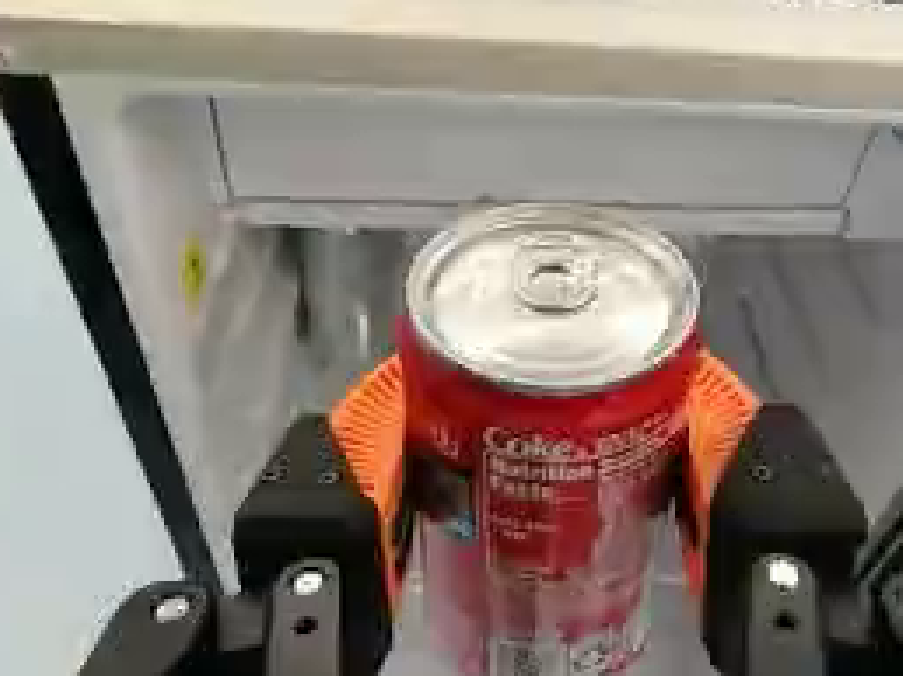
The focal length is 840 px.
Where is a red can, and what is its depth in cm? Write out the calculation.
Location: (526, 555)
Endpoints: (411, 453), (677, 453)
Apparent size = 677 − 411 = 266 px
Real size ≈ 4.7 cm
Distance = focal length × real size ÷ apparent size = 840 × 4.7 ÷ 266 = 14.8 cm
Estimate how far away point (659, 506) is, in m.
0.155
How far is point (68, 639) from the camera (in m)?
0.861
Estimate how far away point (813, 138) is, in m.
0.433
